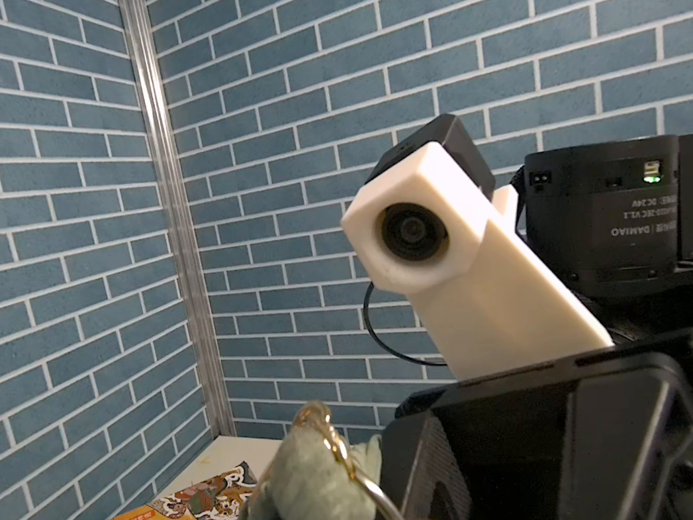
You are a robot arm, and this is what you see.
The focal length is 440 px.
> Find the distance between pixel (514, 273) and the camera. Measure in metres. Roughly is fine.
It's about 0.13 metres away.
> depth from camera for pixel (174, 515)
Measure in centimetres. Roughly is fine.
Somewhere near 59 centimetres.
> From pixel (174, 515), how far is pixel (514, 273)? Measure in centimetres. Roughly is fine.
My estimate is 64 centimetres.
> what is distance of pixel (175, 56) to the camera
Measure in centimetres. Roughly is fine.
The depth is 76 centimetres.
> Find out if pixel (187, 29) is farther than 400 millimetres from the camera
Yes.
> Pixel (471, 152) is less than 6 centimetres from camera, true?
No.
